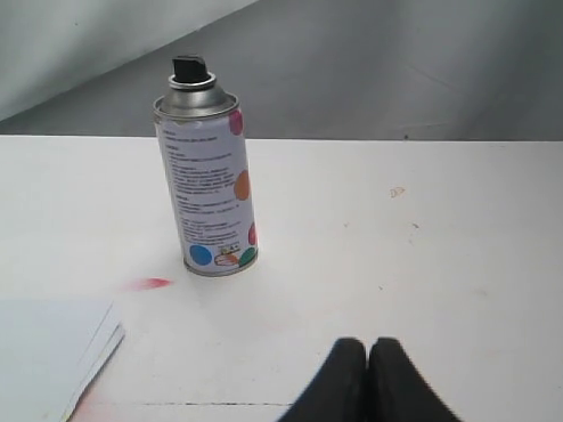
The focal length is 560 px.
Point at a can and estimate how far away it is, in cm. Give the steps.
Location: (198, 119)
Edge pixels: (186, 54), (226, 274)
Apparent size = sqrt((226 - 186)**2 + (274 - 54)**2) = 224 px
Physical size ~ 15.3 cm
Distance = focal length * physical size / apparent size = 560 * 15.3 / 224 = 38.2 cm
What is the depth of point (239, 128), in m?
0.383
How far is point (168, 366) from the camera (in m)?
0.340
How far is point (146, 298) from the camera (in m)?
0.393
